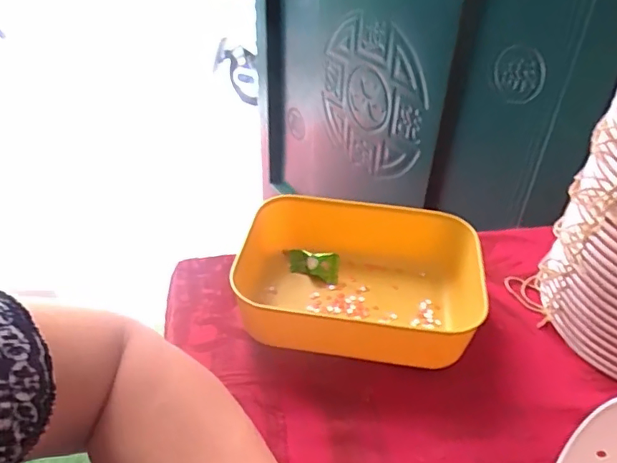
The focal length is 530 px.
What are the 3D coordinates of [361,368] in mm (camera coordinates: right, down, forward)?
(41, 104, 401)

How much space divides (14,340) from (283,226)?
0.27m

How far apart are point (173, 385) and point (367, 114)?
67.0 cm

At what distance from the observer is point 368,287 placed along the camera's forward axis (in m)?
0.48

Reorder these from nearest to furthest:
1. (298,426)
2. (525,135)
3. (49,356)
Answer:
(49,356) < (298,426) < (525,135)

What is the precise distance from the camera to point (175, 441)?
11.45 inches

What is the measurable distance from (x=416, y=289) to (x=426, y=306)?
21mm

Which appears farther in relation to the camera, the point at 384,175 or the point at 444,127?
the point at 384,175

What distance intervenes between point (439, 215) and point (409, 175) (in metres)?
0.39

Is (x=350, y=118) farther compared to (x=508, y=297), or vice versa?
(x=350, y=118)

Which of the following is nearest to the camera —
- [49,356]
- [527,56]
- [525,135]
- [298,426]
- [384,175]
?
[49,356]

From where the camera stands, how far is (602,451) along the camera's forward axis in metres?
0.29

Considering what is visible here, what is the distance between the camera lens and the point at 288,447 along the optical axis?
1.174 feet

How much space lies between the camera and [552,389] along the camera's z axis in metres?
0.40

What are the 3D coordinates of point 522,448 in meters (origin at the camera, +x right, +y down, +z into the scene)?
(0.146, 0.147, 0.359)

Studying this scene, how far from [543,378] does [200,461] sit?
273 mm

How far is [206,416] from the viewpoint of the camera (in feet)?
1.01

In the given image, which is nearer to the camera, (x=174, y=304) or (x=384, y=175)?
(x=174, y=304)

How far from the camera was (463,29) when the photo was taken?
67.5 centimetres

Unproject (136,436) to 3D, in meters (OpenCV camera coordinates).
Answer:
(-0.094, 0.111, 0.287)

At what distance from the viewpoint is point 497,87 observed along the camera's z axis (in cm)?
66.4

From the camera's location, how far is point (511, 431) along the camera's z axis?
0.37m

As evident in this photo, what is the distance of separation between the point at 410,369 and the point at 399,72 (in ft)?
1.73
